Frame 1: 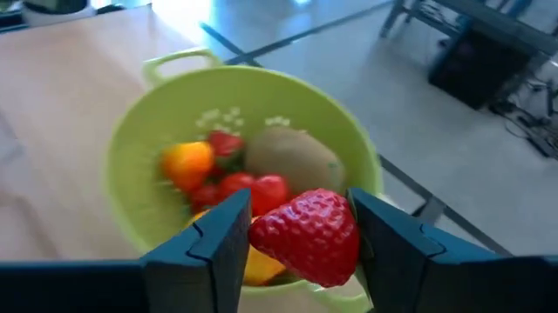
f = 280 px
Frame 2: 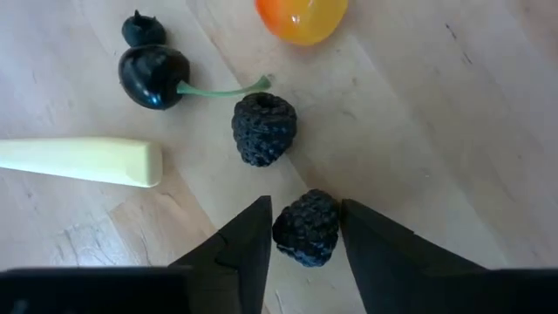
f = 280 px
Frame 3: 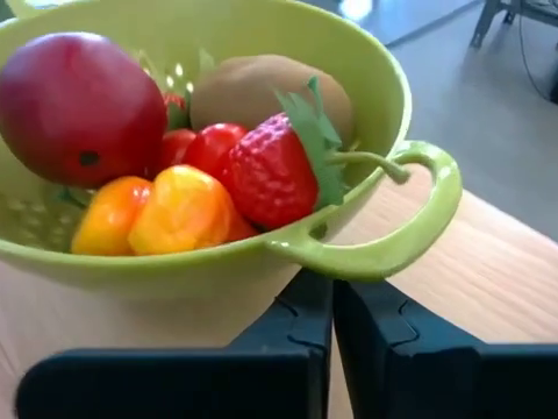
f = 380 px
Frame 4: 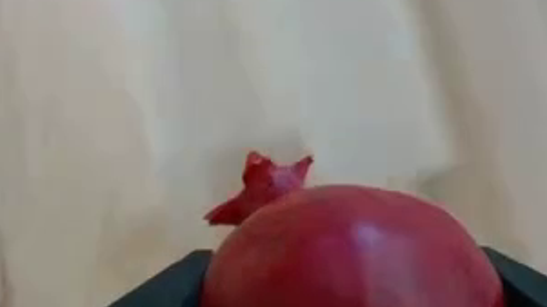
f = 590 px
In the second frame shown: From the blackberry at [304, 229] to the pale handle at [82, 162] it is 9.6 cm.
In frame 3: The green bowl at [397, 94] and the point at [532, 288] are 10.5 cm apart.
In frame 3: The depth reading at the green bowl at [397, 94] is 13.2 cm.
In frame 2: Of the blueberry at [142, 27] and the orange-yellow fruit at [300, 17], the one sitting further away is the blueberry.
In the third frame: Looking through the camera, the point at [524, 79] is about 223.1 cm away.
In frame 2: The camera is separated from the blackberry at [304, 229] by 9.3 cm.
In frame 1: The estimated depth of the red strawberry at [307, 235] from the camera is 8.7 cm.
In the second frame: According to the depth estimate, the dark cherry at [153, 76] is 10.1 cm from the camera.
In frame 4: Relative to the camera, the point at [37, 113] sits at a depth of 16.7 cm.
